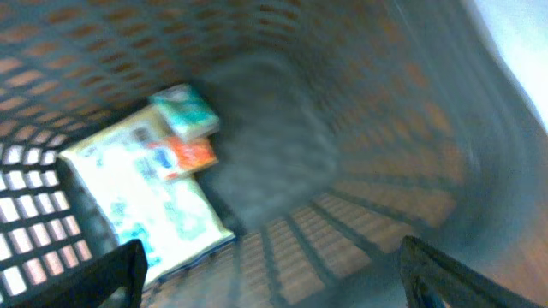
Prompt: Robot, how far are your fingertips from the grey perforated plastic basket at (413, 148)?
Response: About 195 mm

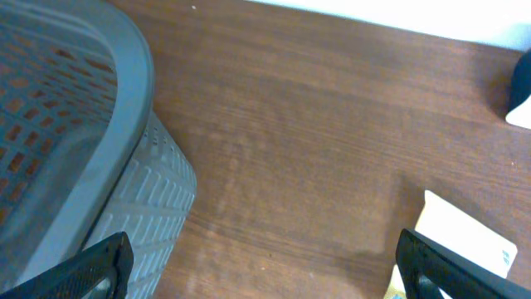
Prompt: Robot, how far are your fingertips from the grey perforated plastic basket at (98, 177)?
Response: About 92 mm

